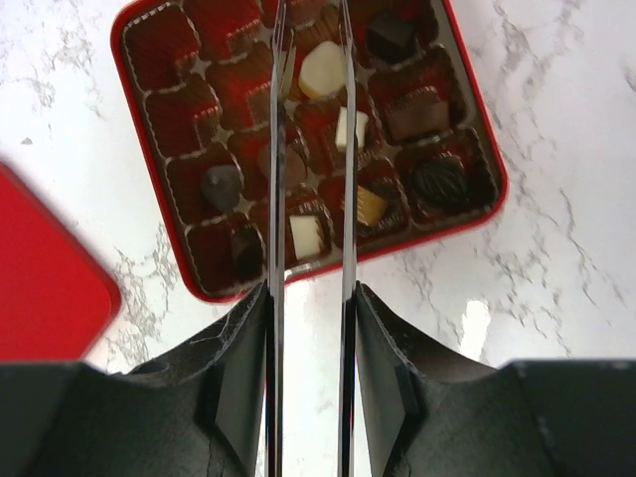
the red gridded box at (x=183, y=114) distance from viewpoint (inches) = 10.3
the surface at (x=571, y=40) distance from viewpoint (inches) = 8.6
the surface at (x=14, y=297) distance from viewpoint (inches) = 13.2
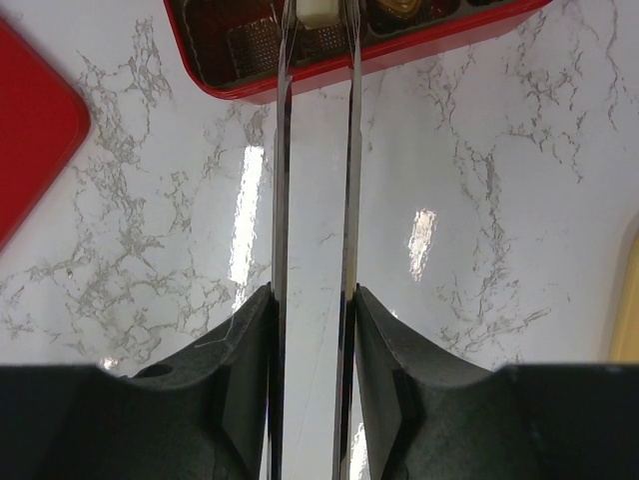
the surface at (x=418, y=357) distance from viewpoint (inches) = 3.2
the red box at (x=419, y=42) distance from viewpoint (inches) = 7.0
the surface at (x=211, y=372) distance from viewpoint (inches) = 2.8
